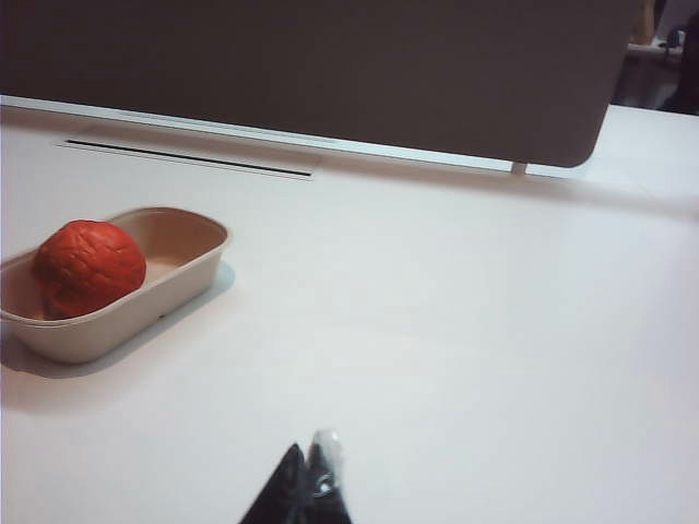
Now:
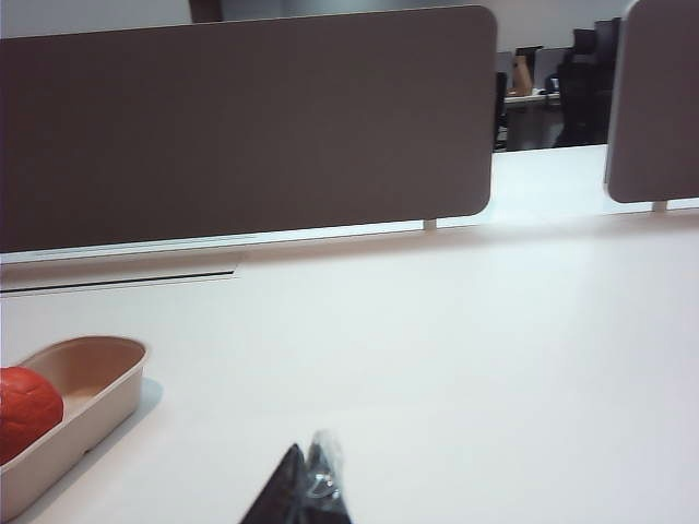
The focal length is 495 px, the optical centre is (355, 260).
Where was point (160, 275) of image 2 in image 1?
[239, 162]
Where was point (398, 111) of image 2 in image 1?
[519, 37]
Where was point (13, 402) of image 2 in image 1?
[103, 256]
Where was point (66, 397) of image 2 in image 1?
[148, 261]
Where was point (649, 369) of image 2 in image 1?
out of view
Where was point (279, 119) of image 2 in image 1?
[389, 21]
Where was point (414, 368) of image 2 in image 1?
[480, 313]
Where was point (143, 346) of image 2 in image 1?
[225, 231]
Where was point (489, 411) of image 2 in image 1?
[551, 373]
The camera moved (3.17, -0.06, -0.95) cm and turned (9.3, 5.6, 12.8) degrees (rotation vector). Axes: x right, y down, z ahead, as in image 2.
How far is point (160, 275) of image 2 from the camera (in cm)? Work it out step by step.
Same point in image 1: (239, 162)
Lens distortion: small
With the camera's turn undone = (239, 162) rotated by (-9.3, -5.6, -12.8) degrees = (179, 275)
Parallax in x = 179 - 160 = 19 px
Pixels from centre = 179 - 355 = -176 px
Depth = (focal length * move right - pixels from centre * move ahead) / parallax = (495 * 3.17 - (-176) * (-0.95)) / 19 = (1569.15 - 167.2) / 19 = 1401.95 / 19 = 73.8 cm
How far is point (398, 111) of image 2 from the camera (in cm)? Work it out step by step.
Same point in image 1: (519, 37)
Lens distortion: small
With the camera's turn undone = (519, 37) rotated by (-9.3, -5.6, -12.8) degrees = (419, 108)
Parallax in x = 419 - 398 = 21 px
Pixels from centre = 419 - 355 = 64 px
Depth = (focal length * move right - pixels from centre * move ahead) / parallax = (495 * 3.17 - 64 * (-0.95)) / 21 = (1569.15 - (-60.8)) / 21 = 1629.95 / 21 = 77.6 cm
